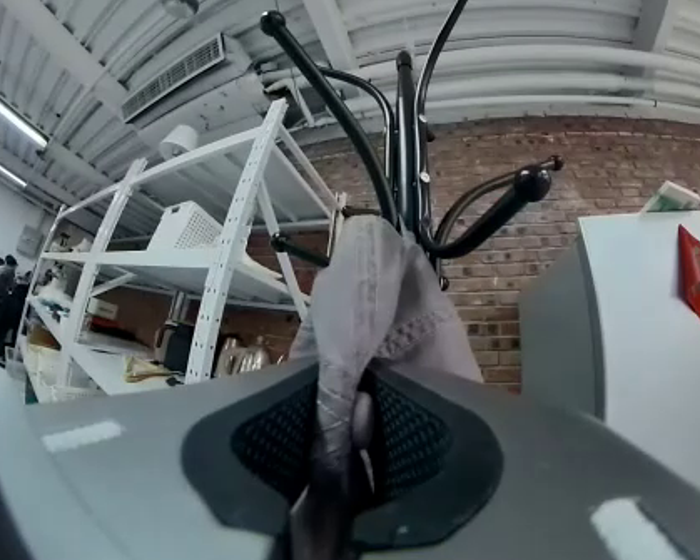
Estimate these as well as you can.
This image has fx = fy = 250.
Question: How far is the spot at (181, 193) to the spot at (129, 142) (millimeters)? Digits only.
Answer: 2219

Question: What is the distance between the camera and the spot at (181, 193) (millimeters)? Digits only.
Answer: 1076

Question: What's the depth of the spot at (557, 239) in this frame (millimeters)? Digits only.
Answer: 892

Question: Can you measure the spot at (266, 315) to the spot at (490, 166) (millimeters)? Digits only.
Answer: 1355

